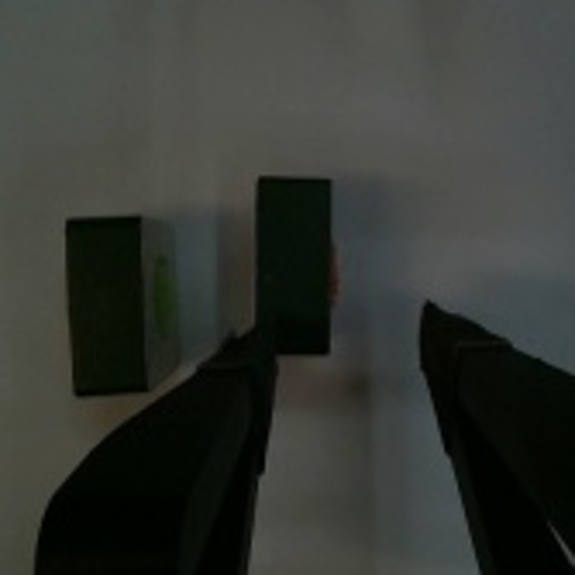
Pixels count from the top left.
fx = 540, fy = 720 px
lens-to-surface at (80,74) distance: 18 cm
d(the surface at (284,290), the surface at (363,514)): 7 cm
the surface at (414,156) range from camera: 18 cm
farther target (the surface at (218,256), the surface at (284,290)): the surface at (218,256)
